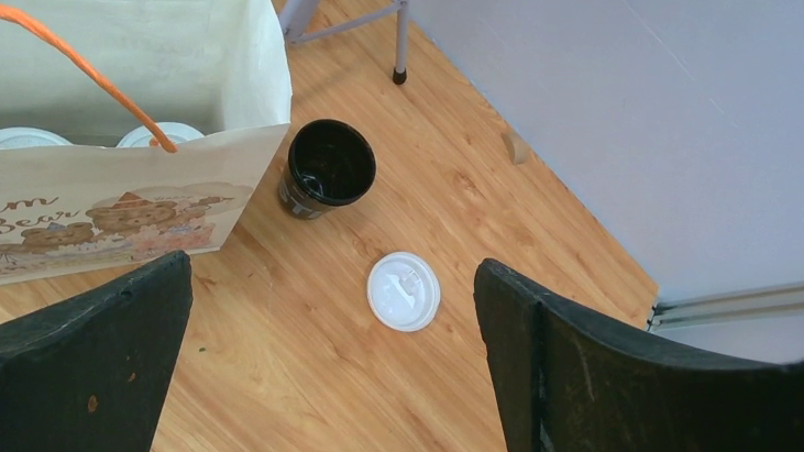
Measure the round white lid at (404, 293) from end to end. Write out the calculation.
Actual size ≈ 9.3 cm
Endpoints: (404, 252), (404, 331)
Size in the image = 331 - 252 = 79 px
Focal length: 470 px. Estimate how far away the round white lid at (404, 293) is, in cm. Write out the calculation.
Distance = focal length * actual size / size in the image = 470 * 9.3 / 79 = 55.3 cm
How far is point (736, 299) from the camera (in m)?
0.68
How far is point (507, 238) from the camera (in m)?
0.67
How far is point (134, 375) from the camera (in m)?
0.11
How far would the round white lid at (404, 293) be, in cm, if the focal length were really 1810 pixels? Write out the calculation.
Distance = focal length * actual size / size in the image = 1810 * 9.3 / 79 = 213.1 cm
